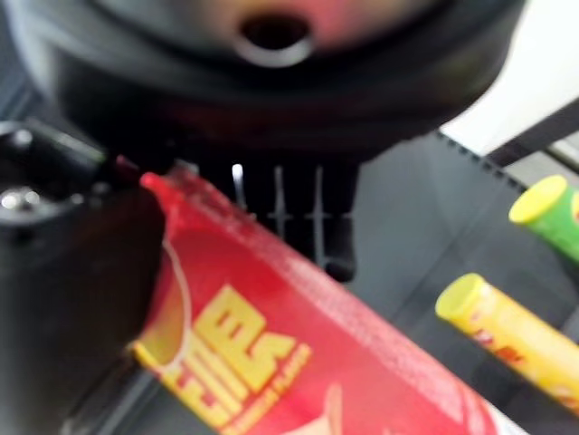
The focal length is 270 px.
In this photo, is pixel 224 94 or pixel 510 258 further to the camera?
pixel 510 258

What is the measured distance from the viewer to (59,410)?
0.067 m

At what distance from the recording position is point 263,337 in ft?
0.267

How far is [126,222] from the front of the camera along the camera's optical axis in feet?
0.220

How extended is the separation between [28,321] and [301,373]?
0.070 meters

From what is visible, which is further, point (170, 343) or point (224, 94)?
point (170, 343)

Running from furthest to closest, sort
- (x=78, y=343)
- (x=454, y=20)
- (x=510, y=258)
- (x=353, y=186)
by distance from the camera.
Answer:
1. (x=510, y=258)
2. (x=353, y=186)
3. (x=78, y=343)
4. (x=454, y=20)

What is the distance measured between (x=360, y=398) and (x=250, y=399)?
34mm

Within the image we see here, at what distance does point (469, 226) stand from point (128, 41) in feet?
1.739

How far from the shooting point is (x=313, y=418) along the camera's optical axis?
84 millimetres

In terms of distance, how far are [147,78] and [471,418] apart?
0.124 metres

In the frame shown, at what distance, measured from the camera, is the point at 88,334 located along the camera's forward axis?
0.069 m

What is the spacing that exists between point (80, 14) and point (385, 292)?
1.643ft

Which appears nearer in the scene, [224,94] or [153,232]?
[224,94]

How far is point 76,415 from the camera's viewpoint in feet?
0.258

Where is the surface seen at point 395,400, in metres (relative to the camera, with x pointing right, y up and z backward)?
(0.033, -0.053, -0.084)

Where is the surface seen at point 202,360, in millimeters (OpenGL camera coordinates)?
(-26, -40, -82)

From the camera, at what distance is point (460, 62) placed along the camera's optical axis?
0.164 feet

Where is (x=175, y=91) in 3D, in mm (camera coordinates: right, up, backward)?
(-21, 25, -51)

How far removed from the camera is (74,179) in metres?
0.063

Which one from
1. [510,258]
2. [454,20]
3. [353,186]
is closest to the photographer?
[454,20]

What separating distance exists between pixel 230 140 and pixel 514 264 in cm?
53.3

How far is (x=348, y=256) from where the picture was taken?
0.376ft
